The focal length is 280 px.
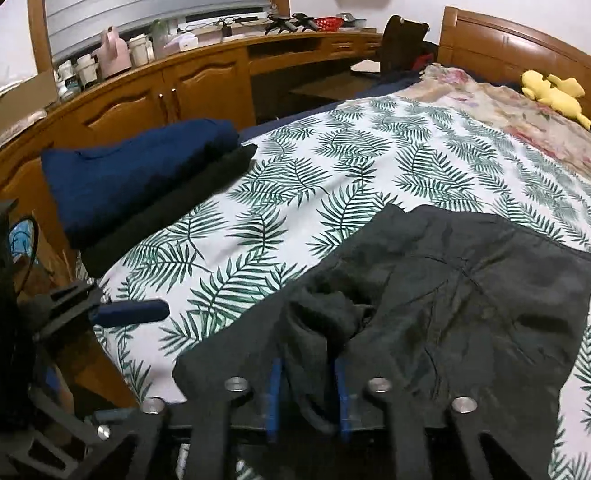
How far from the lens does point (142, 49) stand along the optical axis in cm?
85.2

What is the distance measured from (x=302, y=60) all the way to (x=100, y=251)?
131.0cm

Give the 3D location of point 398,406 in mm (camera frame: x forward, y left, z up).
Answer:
(65, -29, -47)

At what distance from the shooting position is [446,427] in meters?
0.057

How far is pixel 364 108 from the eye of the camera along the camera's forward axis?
0.691 m

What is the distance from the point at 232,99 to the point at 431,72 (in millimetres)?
944

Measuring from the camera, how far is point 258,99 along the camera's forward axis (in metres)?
1.182

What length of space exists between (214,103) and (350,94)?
58.0 centimetres

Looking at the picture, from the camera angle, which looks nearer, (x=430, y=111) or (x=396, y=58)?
(x=430, y=111)

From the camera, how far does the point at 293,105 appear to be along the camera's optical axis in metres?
1.312

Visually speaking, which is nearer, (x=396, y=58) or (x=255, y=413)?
(x=255, y=413)

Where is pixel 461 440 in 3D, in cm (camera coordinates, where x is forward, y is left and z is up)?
(4.7, -4.1, -5.0)

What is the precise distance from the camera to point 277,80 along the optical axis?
1.200 metres

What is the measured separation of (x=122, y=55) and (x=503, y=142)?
1379mm

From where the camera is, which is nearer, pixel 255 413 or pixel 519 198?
pixel 255 413

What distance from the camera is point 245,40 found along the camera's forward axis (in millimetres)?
927

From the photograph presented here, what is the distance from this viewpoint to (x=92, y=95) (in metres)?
0.619

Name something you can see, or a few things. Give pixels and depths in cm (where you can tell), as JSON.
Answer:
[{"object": "wooden desk", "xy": [174, 80], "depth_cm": 81.2}, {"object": "folded blue garment", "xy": [142, 166]}]
